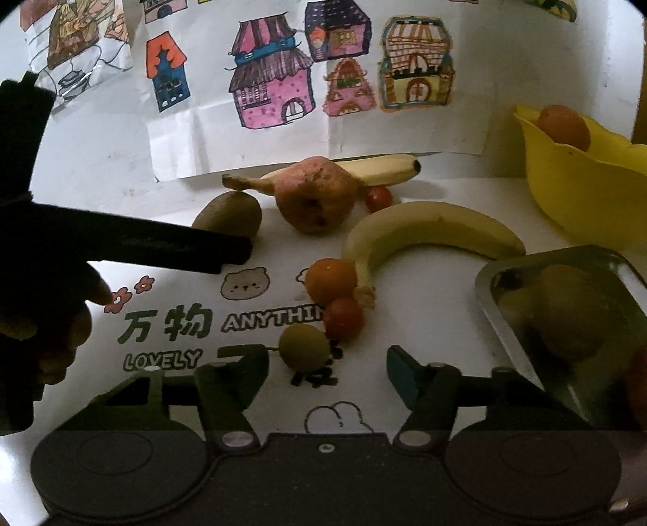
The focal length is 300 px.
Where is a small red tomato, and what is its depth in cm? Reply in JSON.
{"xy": [342, 314], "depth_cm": 17.6}
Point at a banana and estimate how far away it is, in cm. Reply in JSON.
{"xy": [396, 227], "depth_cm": 21.9}
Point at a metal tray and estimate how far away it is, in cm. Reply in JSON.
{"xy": [571, 388], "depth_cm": 13.5}
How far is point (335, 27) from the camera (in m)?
0.20
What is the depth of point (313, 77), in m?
0.23
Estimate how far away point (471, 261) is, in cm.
22.2
